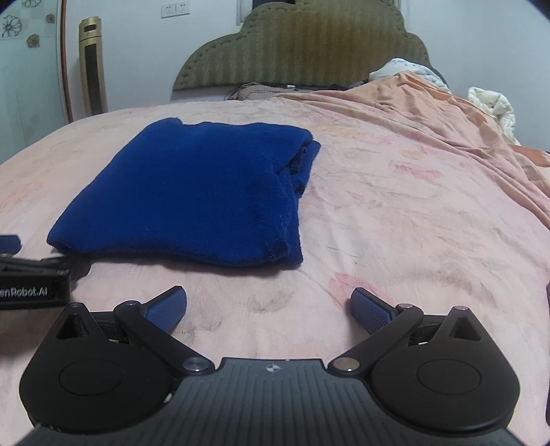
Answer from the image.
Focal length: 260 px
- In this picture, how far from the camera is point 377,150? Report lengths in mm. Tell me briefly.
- Roughly 355 mm.
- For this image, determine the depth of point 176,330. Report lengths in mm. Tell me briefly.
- The camera is 122 mm from point 176,330.
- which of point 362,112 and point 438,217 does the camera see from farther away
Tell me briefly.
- Point 362,112 is deeper.
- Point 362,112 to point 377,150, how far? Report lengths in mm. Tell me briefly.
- 216 mm or so.
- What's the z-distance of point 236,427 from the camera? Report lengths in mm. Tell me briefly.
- Roughly 37 mm from the viewpoint.
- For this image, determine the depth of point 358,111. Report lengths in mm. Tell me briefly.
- 515 mm or so.
